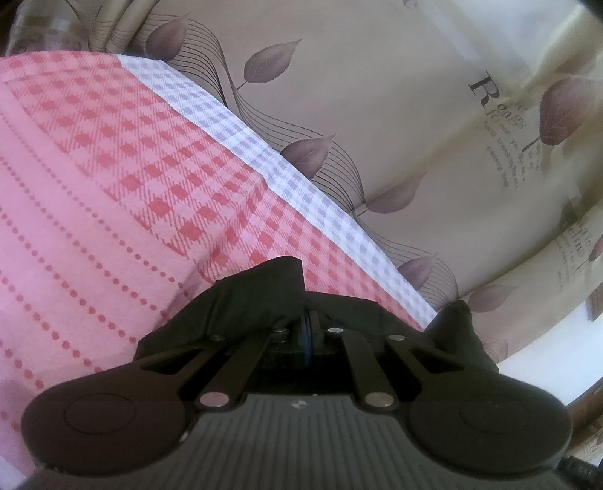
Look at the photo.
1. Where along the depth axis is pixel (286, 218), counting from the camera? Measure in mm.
273
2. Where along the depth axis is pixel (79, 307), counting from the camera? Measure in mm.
90
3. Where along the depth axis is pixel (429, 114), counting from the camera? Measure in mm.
302
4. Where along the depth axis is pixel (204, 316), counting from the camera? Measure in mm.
99
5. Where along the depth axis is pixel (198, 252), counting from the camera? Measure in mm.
162
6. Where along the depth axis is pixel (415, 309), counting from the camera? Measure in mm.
389
